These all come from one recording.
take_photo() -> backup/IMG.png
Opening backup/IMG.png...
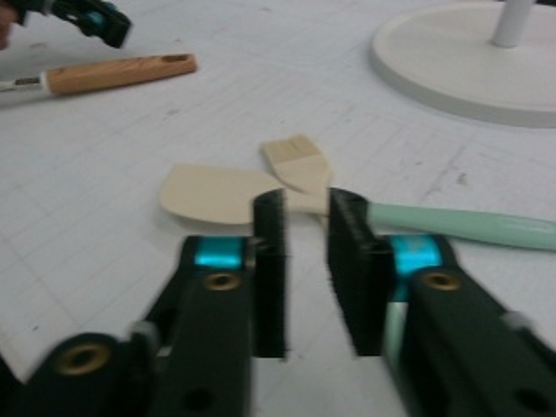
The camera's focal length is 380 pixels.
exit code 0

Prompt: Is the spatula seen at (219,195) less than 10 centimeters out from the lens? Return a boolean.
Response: false

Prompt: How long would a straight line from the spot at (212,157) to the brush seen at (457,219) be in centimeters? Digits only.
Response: 14.2

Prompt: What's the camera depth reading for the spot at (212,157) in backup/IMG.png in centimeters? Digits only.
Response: 23.5

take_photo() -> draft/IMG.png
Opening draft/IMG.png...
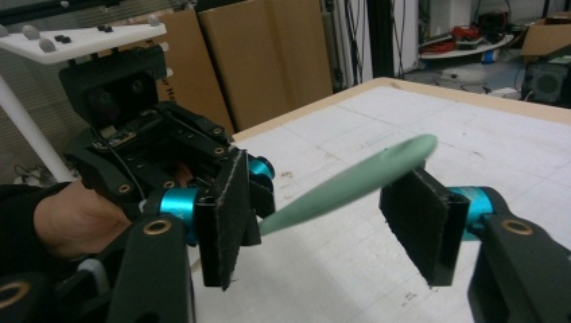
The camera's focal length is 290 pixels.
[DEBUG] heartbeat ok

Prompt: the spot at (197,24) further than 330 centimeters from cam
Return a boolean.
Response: false

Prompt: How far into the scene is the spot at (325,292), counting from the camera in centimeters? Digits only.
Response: 25.2

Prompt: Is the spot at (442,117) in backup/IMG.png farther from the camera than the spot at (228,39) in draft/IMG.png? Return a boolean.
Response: false

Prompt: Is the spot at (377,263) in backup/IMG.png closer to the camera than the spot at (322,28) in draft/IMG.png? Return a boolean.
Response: true

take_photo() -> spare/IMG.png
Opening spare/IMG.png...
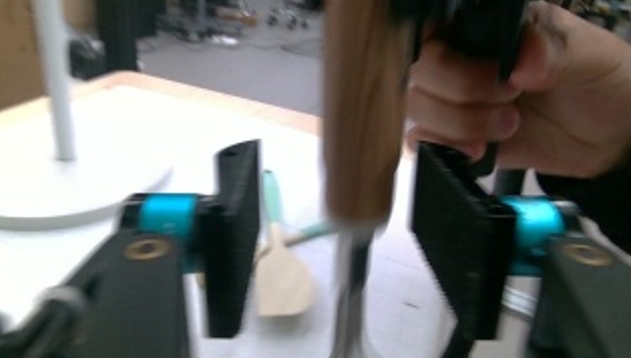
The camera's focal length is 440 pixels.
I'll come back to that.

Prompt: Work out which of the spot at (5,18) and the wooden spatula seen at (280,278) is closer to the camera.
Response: wooden spatula seen at (280,278)

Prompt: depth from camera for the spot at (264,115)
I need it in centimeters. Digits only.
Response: 60.7

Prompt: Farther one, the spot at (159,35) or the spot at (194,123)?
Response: spot at (159,35)

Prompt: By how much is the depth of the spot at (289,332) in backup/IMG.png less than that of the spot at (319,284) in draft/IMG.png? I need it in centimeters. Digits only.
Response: 10.9

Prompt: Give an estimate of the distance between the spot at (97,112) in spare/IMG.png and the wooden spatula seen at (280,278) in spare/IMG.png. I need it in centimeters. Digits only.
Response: 38.1

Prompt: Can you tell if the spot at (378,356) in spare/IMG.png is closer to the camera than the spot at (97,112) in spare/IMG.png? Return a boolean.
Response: true

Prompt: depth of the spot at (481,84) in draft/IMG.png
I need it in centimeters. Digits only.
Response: 213.0

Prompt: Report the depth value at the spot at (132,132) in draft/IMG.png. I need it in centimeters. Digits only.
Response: 17.7

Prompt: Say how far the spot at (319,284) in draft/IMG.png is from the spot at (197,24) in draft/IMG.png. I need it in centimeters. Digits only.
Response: 177.9

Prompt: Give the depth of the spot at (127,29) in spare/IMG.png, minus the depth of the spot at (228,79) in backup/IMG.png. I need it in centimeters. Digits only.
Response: 103.4

